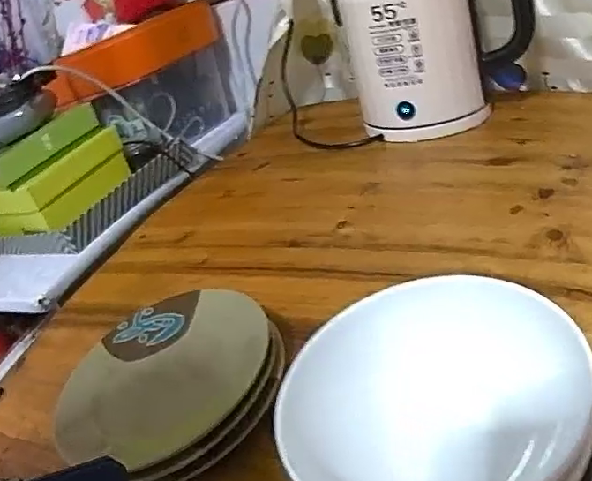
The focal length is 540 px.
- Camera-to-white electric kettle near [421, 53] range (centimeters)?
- 52.4 cm
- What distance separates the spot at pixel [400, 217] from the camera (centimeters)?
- 43.5 cm
